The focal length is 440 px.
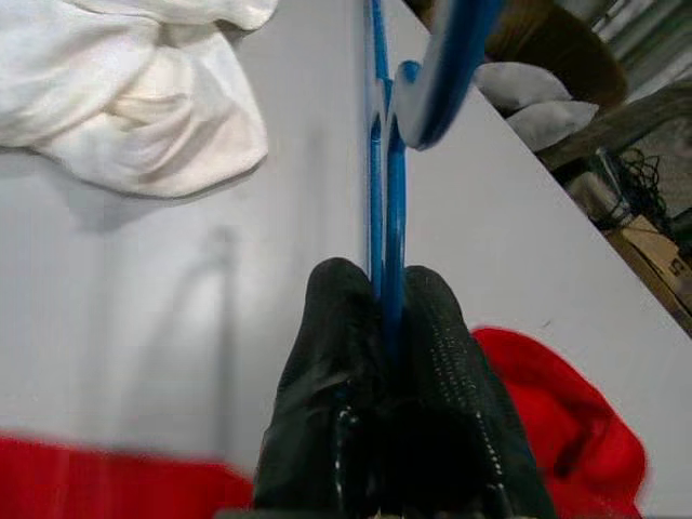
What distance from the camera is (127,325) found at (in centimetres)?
19.9

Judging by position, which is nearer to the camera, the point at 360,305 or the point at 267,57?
the point at 360,305

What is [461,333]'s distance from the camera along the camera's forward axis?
70 mm

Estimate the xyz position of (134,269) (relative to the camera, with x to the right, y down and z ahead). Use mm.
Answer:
(-102, 6, 214)

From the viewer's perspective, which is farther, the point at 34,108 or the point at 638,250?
the point at 638,250

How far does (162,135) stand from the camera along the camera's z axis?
0.776ft

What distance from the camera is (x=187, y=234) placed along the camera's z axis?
240 millimetres

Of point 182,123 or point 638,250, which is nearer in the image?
point 182,123

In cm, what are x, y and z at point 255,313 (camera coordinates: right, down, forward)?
(-4.6, 3.0, 23.7)

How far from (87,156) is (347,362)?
0.20 meters

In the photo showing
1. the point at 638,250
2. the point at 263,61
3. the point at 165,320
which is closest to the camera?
the point at 165,320

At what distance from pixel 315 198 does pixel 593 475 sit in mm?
226

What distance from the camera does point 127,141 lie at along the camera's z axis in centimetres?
22.5

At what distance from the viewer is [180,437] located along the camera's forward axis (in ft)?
0.61

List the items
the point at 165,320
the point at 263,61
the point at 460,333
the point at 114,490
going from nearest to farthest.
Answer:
the point at 460,333
the point at 114,490
the point at 165,320
the point at 263,61

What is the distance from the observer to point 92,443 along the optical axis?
0.551 feet

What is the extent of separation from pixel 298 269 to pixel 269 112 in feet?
0.46

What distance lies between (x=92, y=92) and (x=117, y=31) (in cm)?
4.7

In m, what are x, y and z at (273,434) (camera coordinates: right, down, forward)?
(-0.010, 0.025, 0.062)

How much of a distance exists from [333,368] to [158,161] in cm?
21.6

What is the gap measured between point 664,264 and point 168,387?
1353 millimetres

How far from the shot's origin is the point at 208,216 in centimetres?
25.3

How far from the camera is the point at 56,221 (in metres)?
0.20
